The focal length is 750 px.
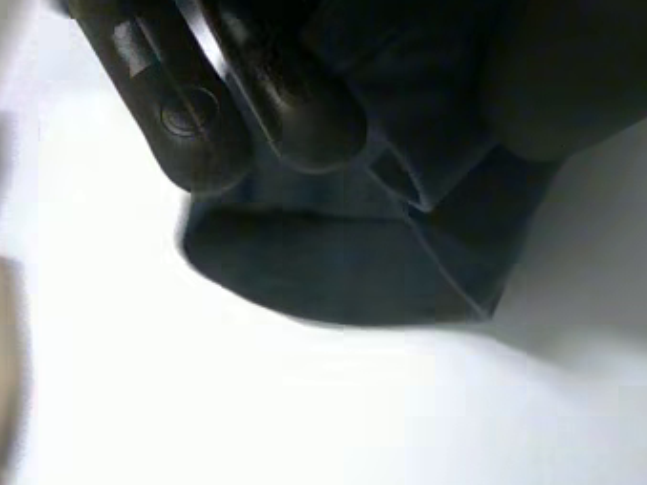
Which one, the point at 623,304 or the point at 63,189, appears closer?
the point at 623,304

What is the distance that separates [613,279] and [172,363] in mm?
206

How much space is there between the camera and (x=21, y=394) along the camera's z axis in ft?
1.454

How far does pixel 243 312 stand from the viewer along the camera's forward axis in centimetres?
30.2

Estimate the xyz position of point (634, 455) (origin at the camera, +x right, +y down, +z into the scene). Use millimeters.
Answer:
(73, 50, 172)

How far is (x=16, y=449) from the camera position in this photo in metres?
0.431

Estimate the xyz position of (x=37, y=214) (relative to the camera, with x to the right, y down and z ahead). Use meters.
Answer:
(-0.186, -0.019, 0.512)

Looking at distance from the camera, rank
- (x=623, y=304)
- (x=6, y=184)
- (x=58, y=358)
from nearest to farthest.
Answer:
1. (x=623, y=304)
2. (x=58, y=358)
3. (x=6, y=184)

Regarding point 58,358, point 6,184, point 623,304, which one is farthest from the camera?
point 6,184

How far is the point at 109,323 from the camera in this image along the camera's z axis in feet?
1.274

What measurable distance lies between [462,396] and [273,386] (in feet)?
0.282

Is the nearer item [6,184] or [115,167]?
[115,167]

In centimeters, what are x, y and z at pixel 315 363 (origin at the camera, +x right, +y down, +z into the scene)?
(-0.2, 4.1, 26.3)

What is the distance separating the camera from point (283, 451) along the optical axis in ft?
0.865

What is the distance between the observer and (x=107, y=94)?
1.550 feet

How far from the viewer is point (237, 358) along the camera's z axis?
0.298 meters

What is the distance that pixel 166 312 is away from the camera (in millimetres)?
348

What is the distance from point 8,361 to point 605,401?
1.197 feet

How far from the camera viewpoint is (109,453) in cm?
35.4

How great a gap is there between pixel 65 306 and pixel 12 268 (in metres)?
0.100

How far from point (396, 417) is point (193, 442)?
0.107m

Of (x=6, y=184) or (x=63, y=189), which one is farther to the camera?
(x=6, y=184)

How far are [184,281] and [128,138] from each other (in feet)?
0.411
